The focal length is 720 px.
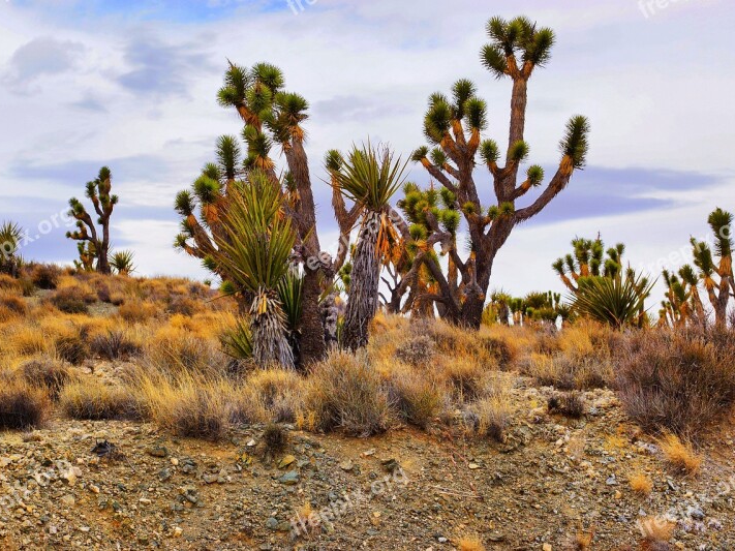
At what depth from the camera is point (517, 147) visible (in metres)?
18.4

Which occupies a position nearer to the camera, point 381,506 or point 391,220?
point 381,506

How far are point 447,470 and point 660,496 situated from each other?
2324mm

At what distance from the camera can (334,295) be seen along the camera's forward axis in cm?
1309

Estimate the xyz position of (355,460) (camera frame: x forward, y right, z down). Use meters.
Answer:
(7.88, -0.14, 2.03)

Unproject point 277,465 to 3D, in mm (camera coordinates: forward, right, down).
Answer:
(7599, -953, 2016)

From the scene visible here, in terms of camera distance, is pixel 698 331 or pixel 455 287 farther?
pixel 455 287

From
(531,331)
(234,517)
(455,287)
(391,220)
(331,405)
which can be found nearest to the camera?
(234,517)

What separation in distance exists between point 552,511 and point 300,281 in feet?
19.7

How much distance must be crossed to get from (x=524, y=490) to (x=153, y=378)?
17.8 feet

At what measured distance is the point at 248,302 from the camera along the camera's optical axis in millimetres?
11979

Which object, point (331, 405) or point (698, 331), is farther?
point (698, 331)

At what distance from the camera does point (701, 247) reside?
22182 mm

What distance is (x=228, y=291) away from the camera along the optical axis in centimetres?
1652

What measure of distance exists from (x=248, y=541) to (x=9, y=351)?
8574 mm

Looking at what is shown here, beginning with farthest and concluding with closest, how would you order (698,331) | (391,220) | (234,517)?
(391,220) > (698,331) > (234,517)

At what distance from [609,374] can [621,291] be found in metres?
4.86

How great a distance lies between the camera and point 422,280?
76.7 feet

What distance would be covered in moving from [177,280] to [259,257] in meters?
18.6

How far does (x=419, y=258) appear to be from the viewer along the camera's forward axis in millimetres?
19384

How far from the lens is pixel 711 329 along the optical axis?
10662 mm

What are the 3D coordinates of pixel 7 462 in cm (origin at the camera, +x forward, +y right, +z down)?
(683, -342, 178)

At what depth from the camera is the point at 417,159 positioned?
67.9 ft
